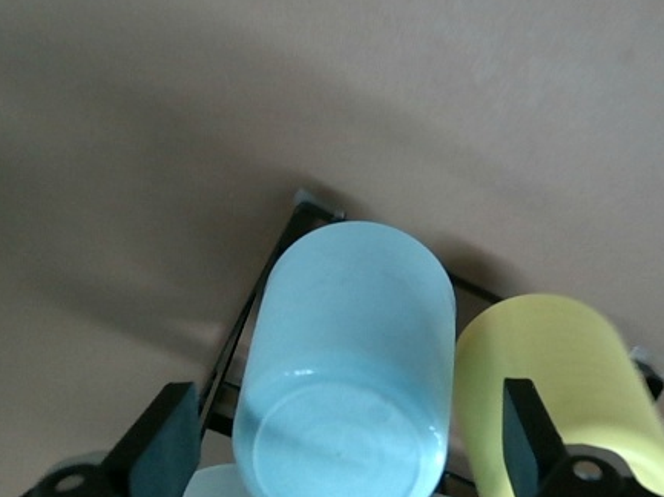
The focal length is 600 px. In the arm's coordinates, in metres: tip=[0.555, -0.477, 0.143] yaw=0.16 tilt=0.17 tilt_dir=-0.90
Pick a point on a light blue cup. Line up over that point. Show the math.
Light blue cup: at (342, 419)
Going straight down, the gripper lands at: (352, 398)
Offset right in the image ~ -0.003 m
Offset up in the image ~ -0.001 m
Image right, in the arm's axes = (cos(yaw), sin(yaw)) = (cos(0.16), sin(0.16)) = (0.987, 0.159)
Image up, in the arm's axes = (-sin(yaw), cos(yaw)) = (-0.159, 0.987)
Move = offset right * image right + offset up * image up = -0.003 * (0.987, 0.159) + (-0.001) * (-0.159, 0.987) = (-0.003, -0.001) m
New position = tip + move = (0.555, -0.477) + (-0.003, -0.001) = (0.552, -0.478) m
Distance to move = sqrt((-0.003)**2 + (-0.001)**2) = 0.003 m
Already lined up (within 0.02 m)? 0.003 < 0.02, so yes
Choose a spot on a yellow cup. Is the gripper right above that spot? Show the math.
Yellow cup: at (549, 339)
Going straight down, the gripper lands at: (352, 398)
Offset right in the image ~ 0.073 m
Offset up in the image ~ -0.013 m (measured in the arm's xy plane; from this camera angle, the point appears above the landing spot)
Image right, in the arm's axes = (cos(yaw), sin(yaw)) = (cos(0.16), sin(0.16)) = (0.987, 0.159)
Image up, in the arm's axes = (-sin(yaw), cos(yaw)) = (-0.159, 0.987)
Move = offset right * image right + offset up * image up = 0.073 * (0.987, 0.159) + (-0.013) * (-0.159, 0.987) = (0.074, -0.001) m
New position = tip + move = (0.555, -0.477) + (0.074, -0.001) = (0.629, -0.478) m
Distance to move = sqrt(0.074**2 + (-0.001)**2) = 0.074 m
Lined up (within 0.02 m)? 0.074 >= 0.02, so no
